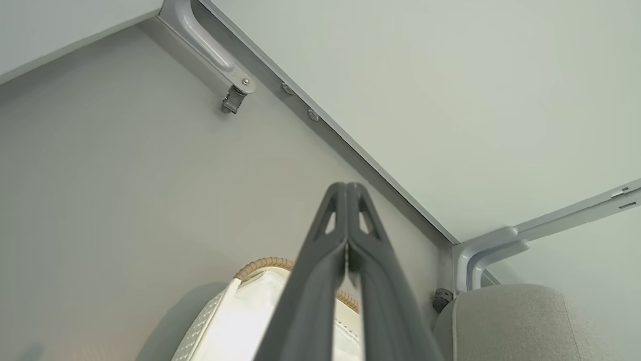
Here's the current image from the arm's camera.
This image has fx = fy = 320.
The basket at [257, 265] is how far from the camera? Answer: 38.7 centimeters
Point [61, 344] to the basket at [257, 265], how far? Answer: 23.4 centimeters
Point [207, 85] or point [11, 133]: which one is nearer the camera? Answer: point [11, 133]
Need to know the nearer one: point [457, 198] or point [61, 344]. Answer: point [61, 344]
